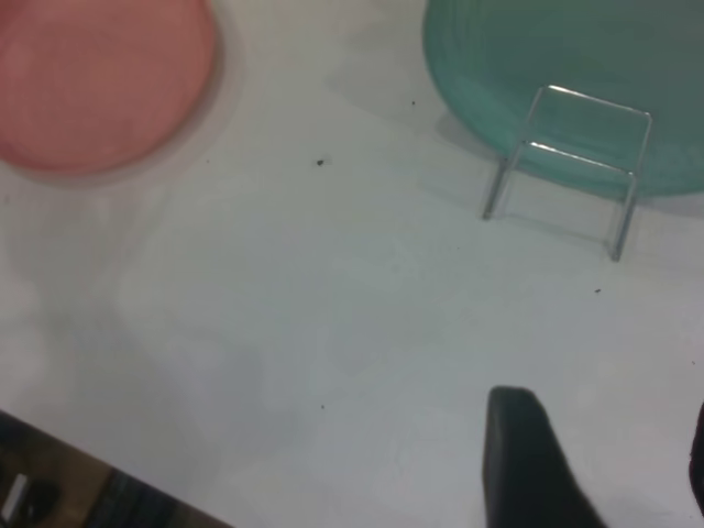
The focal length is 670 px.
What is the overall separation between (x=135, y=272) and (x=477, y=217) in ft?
0.77

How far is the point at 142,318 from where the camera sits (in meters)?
0.45

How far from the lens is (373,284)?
0.44 m

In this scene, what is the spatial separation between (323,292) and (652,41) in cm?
23.8

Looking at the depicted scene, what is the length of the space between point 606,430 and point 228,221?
10.84 inches

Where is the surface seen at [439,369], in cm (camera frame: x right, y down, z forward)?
(5.8, 6.2, 41.4)

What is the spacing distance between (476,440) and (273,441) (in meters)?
0.12

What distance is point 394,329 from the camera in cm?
42.6

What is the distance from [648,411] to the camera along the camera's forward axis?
0.39 metres

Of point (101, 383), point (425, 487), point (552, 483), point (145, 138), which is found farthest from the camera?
point (145, 138)

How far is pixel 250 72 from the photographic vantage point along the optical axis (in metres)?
0.50

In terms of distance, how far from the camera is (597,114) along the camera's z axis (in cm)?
40.8

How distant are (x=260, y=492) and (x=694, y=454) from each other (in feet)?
0.82

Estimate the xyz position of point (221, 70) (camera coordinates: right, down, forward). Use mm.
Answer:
(-94, -150, 506)

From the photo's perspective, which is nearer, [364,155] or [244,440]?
[244,440]

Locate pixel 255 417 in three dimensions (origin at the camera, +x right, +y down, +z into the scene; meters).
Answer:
(-0.057, 0.093, 0.419)

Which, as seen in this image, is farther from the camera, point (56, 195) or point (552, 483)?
point (56, 195)

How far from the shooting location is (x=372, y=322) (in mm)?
429

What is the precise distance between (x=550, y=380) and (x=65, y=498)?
310 mm

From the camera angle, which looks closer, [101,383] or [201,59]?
[101,383]

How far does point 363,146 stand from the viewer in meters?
0.47

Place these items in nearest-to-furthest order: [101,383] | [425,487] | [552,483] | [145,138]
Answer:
[552,483] → [425,487] → [101,383] → [145,138]

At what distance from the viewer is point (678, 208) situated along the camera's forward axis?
1.403 feet
